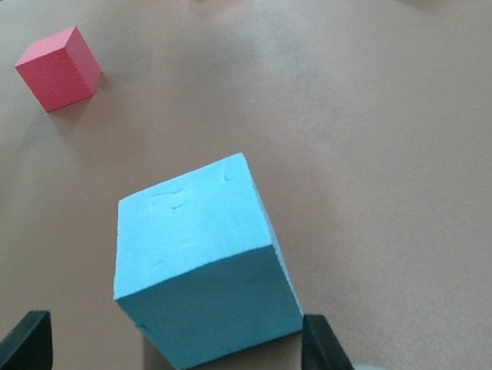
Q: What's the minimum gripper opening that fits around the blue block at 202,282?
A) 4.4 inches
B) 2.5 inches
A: B)
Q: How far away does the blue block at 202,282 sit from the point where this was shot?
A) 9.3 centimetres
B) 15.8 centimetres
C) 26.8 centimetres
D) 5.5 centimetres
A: B)
